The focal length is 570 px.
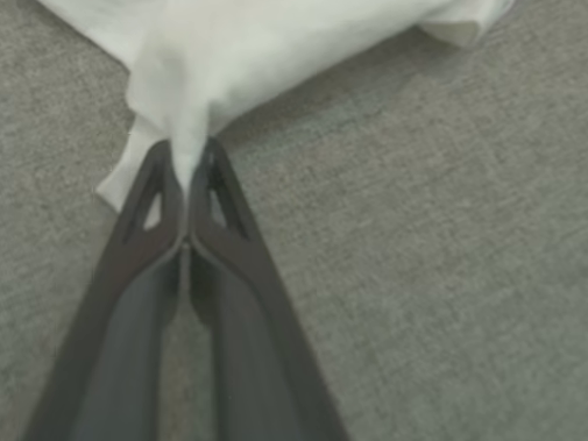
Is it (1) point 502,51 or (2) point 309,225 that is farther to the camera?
(1) point 502,51

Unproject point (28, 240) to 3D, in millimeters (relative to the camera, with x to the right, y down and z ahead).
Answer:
(-44, 4, 91)

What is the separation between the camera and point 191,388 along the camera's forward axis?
0.097m

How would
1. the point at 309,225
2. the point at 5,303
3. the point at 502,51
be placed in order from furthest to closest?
1. the point at 502,51
2. the point at 309,225
3. the point at 5,303

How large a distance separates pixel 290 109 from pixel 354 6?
0.024m

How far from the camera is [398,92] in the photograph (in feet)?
0.400

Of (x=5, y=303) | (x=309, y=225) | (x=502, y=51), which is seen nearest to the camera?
(x=5, y=303)

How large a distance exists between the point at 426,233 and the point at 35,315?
0.073m

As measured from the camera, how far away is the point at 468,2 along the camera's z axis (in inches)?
4.67

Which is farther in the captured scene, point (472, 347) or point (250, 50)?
point (472, 347)

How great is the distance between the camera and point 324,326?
0.350 feet

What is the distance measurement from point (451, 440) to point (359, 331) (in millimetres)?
24

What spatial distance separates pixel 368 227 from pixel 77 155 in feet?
0.182

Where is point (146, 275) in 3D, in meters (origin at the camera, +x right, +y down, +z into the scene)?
(-0.019, 0.007, 0.072)

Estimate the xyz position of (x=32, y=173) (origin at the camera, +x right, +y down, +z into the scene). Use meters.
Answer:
(-0.046, -0.008, 0.094)

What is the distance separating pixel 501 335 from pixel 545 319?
0.034 feet

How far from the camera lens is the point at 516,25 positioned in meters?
0.136

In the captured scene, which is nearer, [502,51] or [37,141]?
[37,141]

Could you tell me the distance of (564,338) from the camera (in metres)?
0.124

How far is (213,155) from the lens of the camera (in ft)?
0.306

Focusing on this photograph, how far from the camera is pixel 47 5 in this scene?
10.0 centimetres

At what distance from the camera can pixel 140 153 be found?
0.327 feet

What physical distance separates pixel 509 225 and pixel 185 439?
2.90 inches
